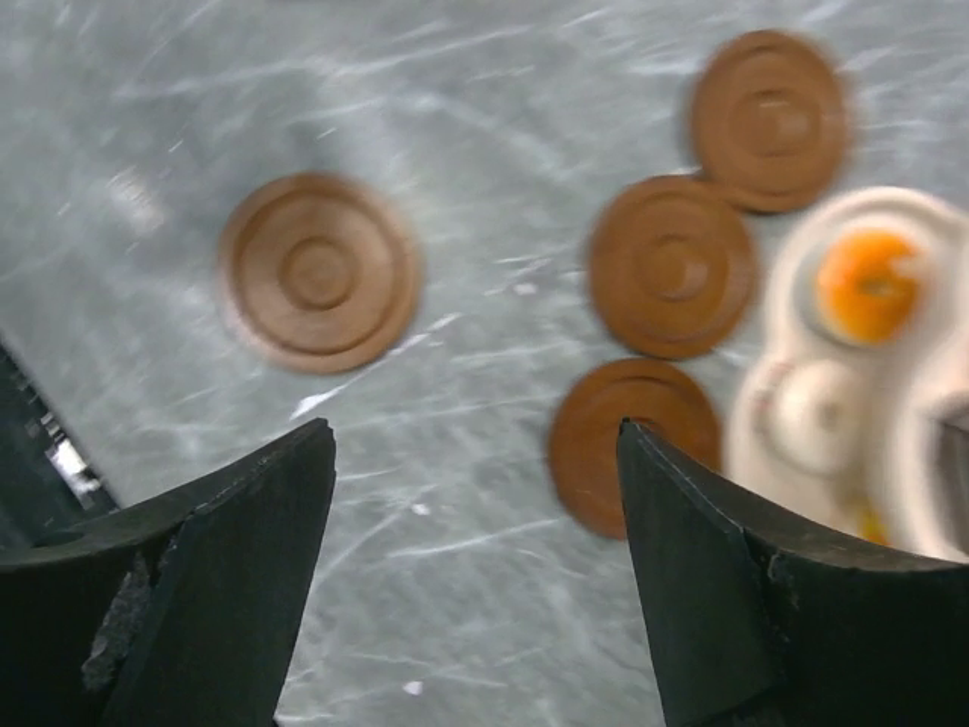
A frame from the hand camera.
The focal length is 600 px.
Could you work out the 3D offset from the gripper's fingertips to the orange doughnut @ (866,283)? Three numbers please, in metres, along the camera axes: x right, y forward, z up. (0.222, 0.196, 0.062)
